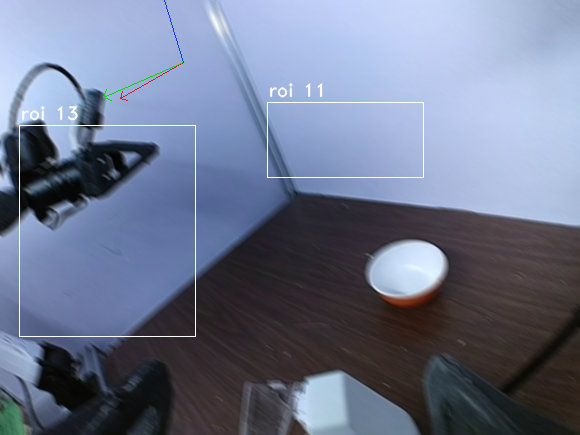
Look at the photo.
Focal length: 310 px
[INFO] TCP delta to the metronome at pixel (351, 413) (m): 0.032 to the right, 0.080 down, 0.032 forward
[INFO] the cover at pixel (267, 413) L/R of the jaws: left
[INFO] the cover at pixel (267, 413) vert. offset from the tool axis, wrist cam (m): 0.295 down
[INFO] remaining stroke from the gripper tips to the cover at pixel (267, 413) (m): 0.156
